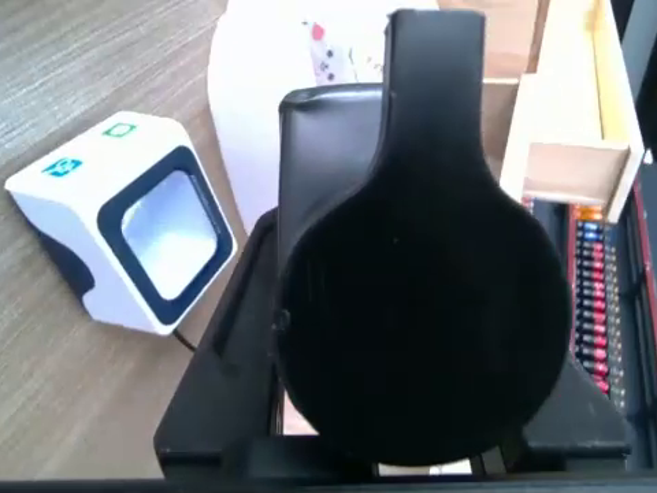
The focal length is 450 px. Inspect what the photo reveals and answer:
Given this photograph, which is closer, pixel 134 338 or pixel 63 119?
pixel 63 119

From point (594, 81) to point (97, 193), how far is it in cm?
120.3

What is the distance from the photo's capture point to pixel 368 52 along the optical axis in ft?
1.446

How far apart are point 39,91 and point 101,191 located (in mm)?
72

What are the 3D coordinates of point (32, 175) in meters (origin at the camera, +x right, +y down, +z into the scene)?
(-0.161, -0.038, 0.237)

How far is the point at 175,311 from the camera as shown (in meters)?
0.289

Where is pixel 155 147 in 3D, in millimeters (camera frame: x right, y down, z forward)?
(-102, -59, 261)

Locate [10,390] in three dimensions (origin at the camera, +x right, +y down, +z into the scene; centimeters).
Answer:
(-19.0, 8.6, 26.1)

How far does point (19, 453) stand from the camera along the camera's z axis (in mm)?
274

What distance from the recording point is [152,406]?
383mm

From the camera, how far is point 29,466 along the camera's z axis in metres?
0.281

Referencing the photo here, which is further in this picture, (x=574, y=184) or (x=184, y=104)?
(x=574, y=184)

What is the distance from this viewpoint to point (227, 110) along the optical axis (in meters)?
0.362

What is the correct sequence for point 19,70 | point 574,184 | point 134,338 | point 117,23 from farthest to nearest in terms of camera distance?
point 574,184 > point 134,338 > point 117,23 > point 19,70

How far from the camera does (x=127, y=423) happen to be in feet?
1.180

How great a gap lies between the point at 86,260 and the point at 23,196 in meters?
0.047

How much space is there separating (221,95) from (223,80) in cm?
1.3

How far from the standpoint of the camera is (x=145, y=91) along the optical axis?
0.313 m

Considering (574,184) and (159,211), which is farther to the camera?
(574,184)

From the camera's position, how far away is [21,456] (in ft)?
0.903

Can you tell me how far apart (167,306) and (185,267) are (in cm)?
2.7

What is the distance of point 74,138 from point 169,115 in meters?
0.089

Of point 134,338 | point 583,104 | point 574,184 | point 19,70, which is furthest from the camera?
point 583,104
